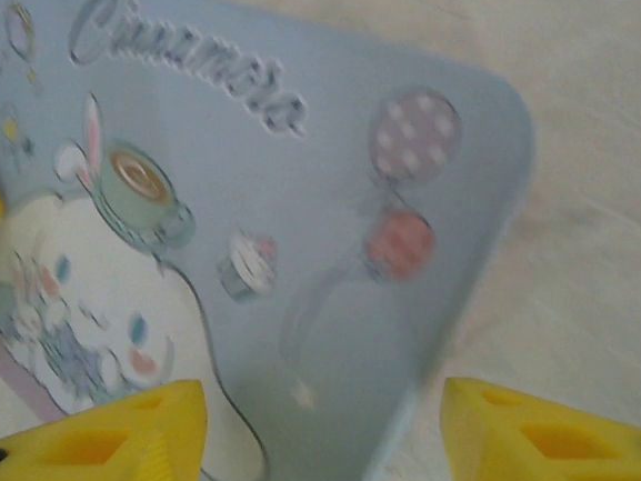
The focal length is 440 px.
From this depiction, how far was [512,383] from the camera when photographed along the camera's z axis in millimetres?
142

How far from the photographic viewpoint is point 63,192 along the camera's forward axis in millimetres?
125

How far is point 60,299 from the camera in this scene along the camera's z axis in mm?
127

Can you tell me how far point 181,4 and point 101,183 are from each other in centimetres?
5.1

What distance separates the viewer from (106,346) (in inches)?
4.66

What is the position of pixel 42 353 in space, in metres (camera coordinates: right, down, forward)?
(-0.085, 0.035, 0.132)

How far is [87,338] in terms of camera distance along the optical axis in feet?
0.400

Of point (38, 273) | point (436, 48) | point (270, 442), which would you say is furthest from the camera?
point (436, 48)

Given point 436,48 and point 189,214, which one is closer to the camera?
point 189,214

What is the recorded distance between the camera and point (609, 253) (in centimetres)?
13.1

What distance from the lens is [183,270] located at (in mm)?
106

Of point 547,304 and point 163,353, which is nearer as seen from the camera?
point 163,353

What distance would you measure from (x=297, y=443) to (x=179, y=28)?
3.99 inches

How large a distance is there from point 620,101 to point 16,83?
7.28 inches

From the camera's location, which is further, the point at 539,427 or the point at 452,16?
the point at 452,16

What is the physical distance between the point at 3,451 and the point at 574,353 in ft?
0.472

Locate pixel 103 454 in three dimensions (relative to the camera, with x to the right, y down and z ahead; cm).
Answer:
(-3.7, 3.7, 7.3)

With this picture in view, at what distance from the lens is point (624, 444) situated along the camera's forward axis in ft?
0.210

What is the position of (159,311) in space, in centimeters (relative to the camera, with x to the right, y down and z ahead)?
(-4.1, 1.8, 11.0)

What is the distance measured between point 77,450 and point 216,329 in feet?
0.123

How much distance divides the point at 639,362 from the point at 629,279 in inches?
0.96

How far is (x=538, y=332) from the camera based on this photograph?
0.455 feet

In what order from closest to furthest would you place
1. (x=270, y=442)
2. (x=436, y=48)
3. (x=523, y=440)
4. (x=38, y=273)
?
(x=523, y=440) < (x=270, y=442) < (x=38, y=273) < (x=436, y=48)
